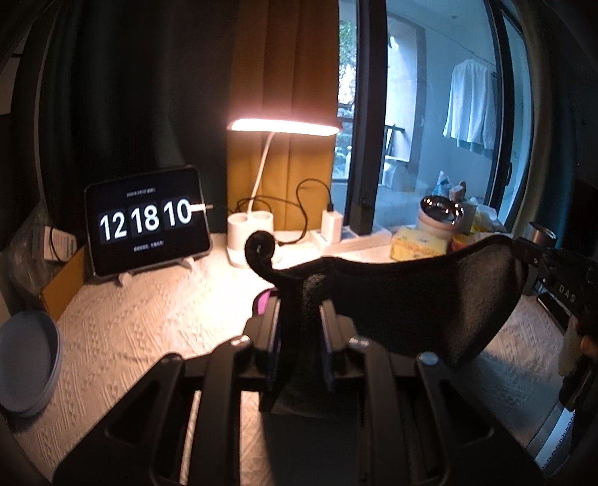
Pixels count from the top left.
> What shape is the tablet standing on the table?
The tablet is rectangular with rounded corners.
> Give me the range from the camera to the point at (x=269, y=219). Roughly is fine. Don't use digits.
Forty-five centimetres.
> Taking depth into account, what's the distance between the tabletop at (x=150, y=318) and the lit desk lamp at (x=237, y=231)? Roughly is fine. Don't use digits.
Twenty-three centimetres.
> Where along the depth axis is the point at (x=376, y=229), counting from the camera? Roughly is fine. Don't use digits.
Fifty-three centimetres.
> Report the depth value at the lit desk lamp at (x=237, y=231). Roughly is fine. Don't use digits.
Forty-three centimetres.
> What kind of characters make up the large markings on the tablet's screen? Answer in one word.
Digits
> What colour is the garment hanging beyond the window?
The hanging garment is white.
